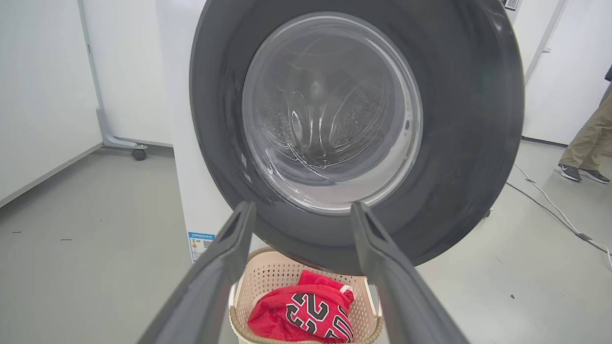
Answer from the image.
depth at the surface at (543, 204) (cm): 128.8
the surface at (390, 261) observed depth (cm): 8.0
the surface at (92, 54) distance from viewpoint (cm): 93.4
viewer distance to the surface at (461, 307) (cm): 65.3
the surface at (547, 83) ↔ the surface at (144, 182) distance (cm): 357.4
